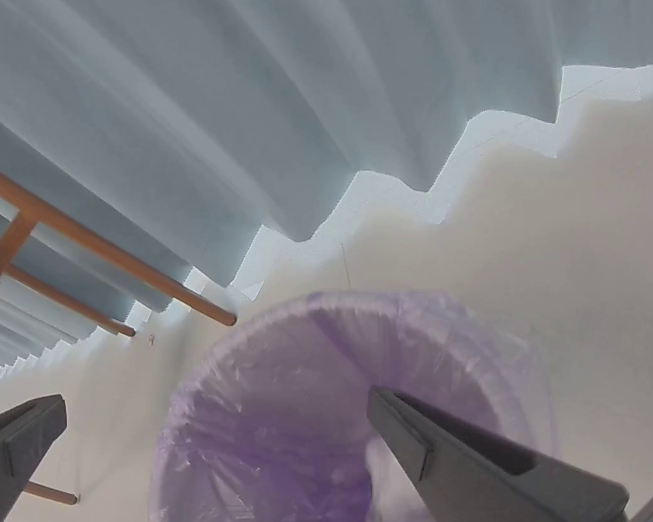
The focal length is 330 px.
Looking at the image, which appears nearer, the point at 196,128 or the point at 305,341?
the point at 305,341

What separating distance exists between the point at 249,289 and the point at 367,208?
24.1cm

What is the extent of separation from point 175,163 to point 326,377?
388mm

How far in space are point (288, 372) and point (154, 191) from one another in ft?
1.151

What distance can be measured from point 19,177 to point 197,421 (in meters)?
0.503

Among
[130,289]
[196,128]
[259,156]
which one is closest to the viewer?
[196,128]

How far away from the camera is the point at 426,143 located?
41.7 centimetres

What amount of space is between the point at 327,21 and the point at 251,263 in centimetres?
41.3

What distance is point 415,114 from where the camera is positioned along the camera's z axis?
38.3 cm

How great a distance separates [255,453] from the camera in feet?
0.698

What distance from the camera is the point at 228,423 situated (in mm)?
213

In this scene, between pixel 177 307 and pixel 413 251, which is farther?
pixel 177 307

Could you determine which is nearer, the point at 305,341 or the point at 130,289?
the point at 305,341

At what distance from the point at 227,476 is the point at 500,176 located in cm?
45.0

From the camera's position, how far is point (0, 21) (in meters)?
0.205

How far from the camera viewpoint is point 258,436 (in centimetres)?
21.9

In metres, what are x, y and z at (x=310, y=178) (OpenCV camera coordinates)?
(-0.020, -0.119, 0.474)

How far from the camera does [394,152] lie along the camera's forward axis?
440 millimetres

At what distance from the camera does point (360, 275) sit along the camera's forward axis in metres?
0.471

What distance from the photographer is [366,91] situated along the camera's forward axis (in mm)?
361

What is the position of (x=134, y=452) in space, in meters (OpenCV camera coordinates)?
(-0.338, 0.378, 0.503)

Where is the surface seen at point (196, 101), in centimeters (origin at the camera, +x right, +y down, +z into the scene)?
(-13.7, -18.1, 32.2)

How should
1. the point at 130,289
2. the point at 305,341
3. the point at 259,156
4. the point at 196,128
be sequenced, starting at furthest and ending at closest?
the point at 130,289 → the point at 259,156 → the point at 196,128 → the point at 305,341
